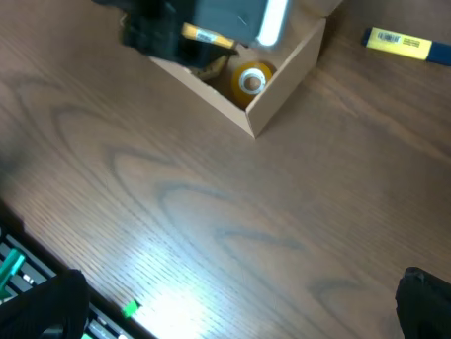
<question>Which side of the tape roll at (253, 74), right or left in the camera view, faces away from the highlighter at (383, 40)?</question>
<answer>left</answer>
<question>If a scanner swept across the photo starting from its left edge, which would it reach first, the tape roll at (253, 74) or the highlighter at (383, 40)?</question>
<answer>the tape roll</answer>
